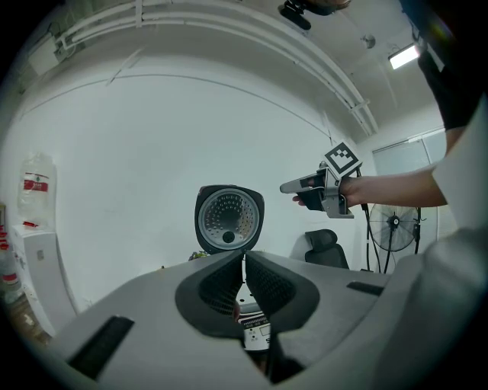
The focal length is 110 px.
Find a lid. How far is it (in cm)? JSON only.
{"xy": [229, 219], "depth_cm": 42.8}
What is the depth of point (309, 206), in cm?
29.4
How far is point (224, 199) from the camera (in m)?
0.420
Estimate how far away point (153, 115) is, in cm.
55.0
